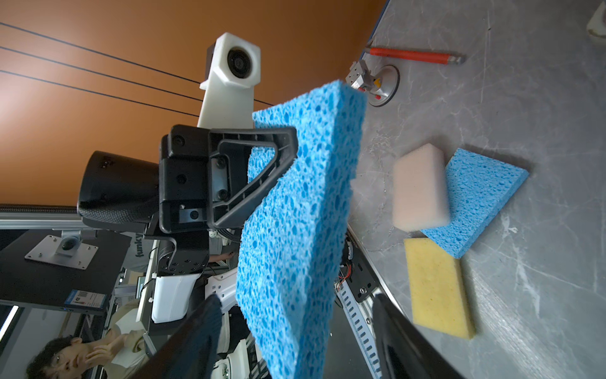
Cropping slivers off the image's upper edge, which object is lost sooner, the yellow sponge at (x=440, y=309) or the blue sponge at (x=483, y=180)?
the blue sponge

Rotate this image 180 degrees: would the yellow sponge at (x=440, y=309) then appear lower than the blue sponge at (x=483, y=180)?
no

